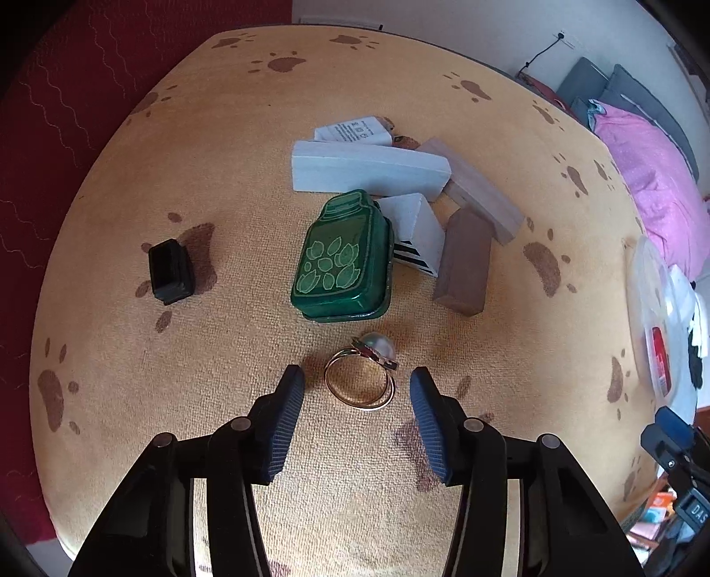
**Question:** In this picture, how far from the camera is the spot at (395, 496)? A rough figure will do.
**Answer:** 0.12 m or so.

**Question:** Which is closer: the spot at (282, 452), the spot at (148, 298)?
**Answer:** The nearer one is the spot at (282, 452).

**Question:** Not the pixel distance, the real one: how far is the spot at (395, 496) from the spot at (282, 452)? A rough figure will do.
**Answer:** They're about 0.08 m apart.

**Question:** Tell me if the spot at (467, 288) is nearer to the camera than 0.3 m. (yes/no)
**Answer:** yes

